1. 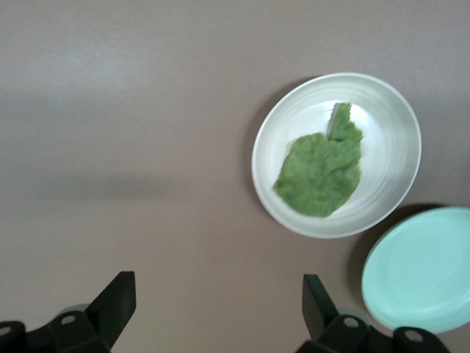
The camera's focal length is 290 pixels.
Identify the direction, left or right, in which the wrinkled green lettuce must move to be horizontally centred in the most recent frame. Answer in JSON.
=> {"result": "left"}
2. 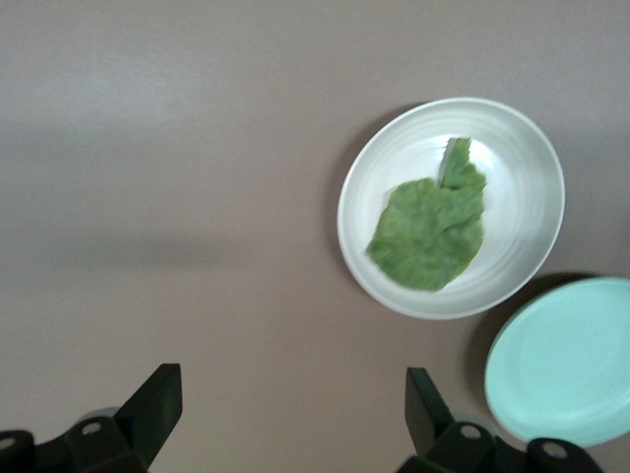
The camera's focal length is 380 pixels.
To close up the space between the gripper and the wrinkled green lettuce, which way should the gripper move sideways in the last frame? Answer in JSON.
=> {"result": "right"}
